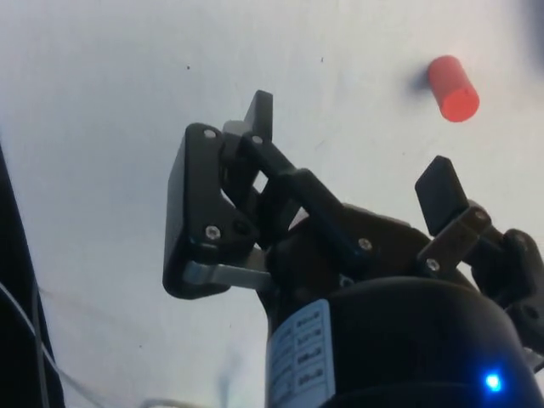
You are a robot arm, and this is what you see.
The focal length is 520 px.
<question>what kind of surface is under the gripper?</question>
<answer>It's a plain white surface, like a tabletop, with a few small dark specks.</answer>
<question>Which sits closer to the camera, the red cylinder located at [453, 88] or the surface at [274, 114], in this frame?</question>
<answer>red cylinder located at [453, 88]</answer>
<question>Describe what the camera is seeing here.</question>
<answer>A black robotic gripper with open fingers is over a white surface, with a small red cylinder lying beyond it.</answer>
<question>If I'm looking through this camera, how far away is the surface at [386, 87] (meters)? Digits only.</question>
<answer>0.449</answer>
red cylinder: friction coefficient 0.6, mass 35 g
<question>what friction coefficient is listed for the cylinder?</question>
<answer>It's 0.6.</answer>
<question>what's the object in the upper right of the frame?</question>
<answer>It's a small red cylinder.</answer>
